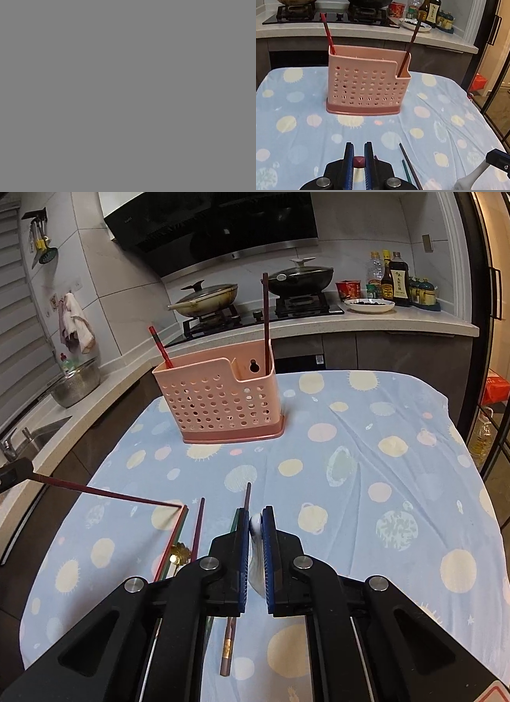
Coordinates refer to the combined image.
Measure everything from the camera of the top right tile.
The width of the pink perforated utensil holder at pixel column 367, row 89 is 179 mm.
